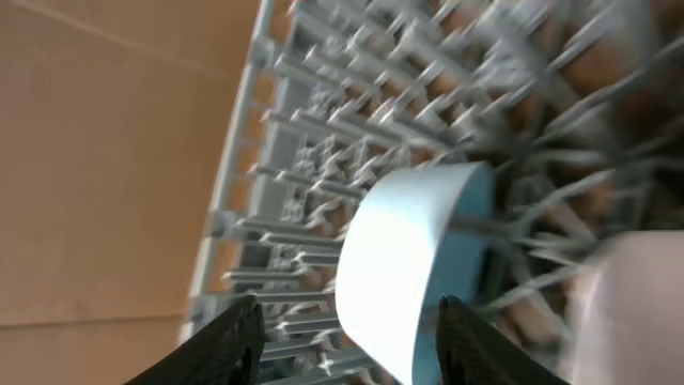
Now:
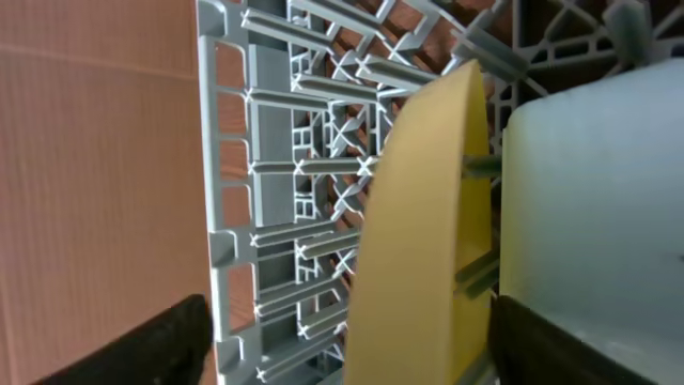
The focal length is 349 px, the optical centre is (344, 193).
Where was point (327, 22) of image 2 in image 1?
[344, 76]
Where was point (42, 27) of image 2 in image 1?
[145, 29]
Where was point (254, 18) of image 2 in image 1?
[288, 60]
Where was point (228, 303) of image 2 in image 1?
[211, 267]
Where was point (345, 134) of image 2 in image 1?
[336, 161]
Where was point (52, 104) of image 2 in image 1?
[134, 85]
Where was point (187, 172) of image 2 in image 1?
[217, 162]
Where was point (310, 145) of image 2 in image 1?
[312, 163]
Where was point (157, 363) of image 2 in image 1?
on the gripper
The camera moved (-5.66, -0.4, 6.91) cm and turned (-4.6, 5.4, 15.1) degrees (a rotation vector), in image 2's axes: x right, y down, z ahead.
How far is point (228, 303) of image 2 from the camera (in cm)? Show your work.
In image 1: (211, 267)
Lens distortion: small
Without the rotation = (211, 267) rotated by (4.6, -5.4, -15.1) degrees = (196, 278)
Disparity in x = 196 - 228 = -32 px
Pixels from centre = 196 - 344 = -148 px
Depth = (focal length · move right - pixels from centre · move ahead) / disparity = (349 · (-5.66) - (-148) · 6.91) / (-32) = (-1975.34 - (-1022.68)) / (-32) = -952.66 / (-32) = 29.8 cm
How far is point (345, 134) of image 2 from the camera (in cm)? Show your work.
In image 1: (336, 161)
Lens distortion: small
Without the rotation = (336, 161) rotated by (4.6, -5.4, -15.1) degrees = (291, 140)
Disparity in x = 291 - 345 = -54 px
Pixels from centre = 291 - 344 = -53 px
Depth = (focal length · move right - pixels from centre · move ahead) / disparity = (349 · (-5.66) - (-53) · 6.91) / (-54) = (-1975.34 - (-366.23)) / (-54) = -1609.11 / (-54) = 29.8 cm
